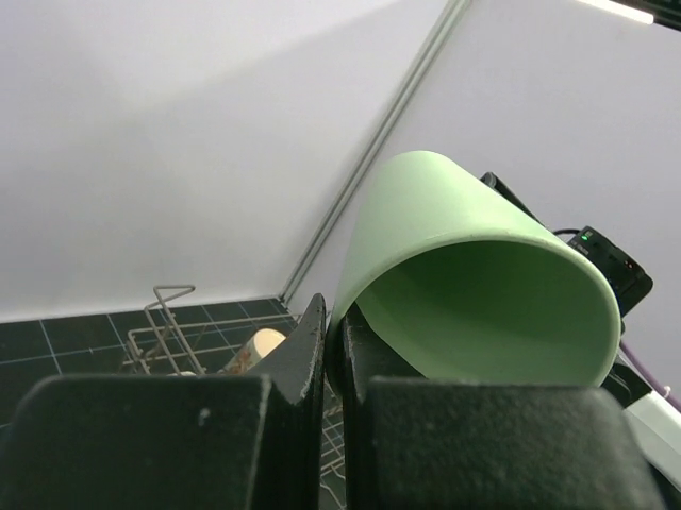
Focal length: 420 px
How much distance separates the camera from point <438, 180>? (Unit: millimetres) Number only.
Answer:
161
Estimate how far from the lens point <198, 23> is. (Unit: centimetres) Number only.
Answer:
59.0
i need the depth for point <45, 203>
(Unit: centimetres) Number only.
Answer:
60.5
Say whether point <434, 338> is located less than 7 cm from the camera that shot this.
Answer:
no
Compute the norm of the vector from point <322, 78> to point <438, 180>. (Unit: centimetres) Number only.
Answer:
71.5
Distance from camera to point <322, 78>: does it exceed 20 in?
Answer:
yes
